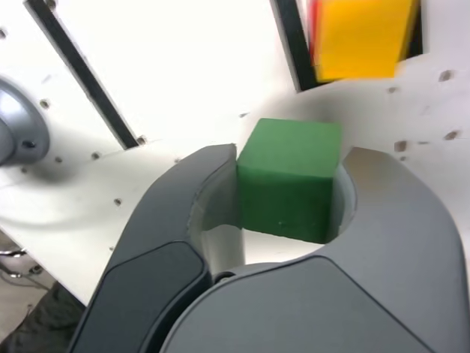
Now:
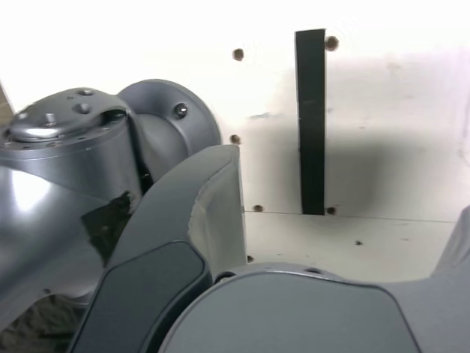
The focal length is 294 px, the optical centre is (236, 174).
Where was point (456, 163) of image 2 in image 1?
[192, 69]
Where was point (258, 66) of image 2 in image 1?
[19, 38]
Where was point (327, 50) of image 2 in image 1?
[51, 10]
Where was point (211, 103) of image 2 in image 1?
[11, 79]
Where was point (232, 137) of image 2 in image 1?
[41, 102]
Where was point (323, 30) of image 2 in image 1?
out of view
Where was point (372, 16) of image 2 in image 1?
out of view
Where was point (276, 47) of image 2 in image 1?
[20, 19]
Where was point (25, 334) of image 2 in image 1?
[37, 330]
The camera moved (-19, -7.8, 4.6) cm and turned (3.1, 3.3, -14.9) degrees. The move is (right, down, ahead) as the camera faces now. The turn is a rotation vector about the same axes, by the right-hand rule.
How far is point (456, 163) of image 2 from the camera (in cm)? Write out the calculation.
In image 1: (192, 69)
Lens distortion: small
With the camera's turn undone = (192, 69) rotated by (-3.1, -3.3, 14.9) degrees = (202, 76)
Shift in x = 202 - 456 = -254 px
Pixels from centre = 202 - 236 = -34 px
Depth = (focal length * move right - pixels from centre * move ahead) / shift = (294 * (-19) - (-34) * 4.6) / (-254) = (-5586 - (-156.4)) / (-254) = -5429.6 / (-254) = 21.4 cm
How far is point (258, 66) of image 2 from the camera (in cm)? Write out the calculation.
In image 1: (19, 38)
Lens distortion: small
With the camera's turn undone = (19, 38) rotated by (-3.1, -3.3, 14.9) degrees = (40, -2)
Shift in x = 40 - 258 = -218 px
Pixels from centre = 40 - 236 = -196 px
Depth = (focal length * move right - pixels from centre * move ahead) / shift = (294 * (-19) - (-196) * 4.6) / (-218) = (-5586 - (-901.6)) / (-218) = -4684.4 / (-218) = 21.5 cm
